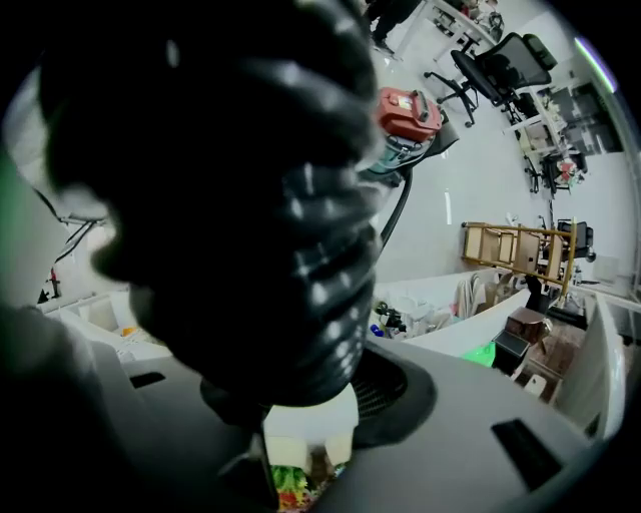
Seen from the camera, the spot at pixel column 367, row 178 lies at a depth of 751 mm.
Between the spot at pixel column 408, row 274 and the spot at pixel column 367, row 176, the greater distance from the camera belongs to the spot at pixel column 408, row 274.
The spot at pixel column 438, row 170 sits 814 mm from the camera.
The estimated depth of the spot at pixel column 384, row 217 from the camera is 815 mm.
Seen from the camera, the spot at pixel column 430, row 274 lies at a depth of 892 mm.
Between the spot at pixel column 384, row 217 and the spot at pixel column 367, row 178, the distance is 240 mm.
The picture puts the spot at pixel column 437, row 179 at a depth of 821 mm.
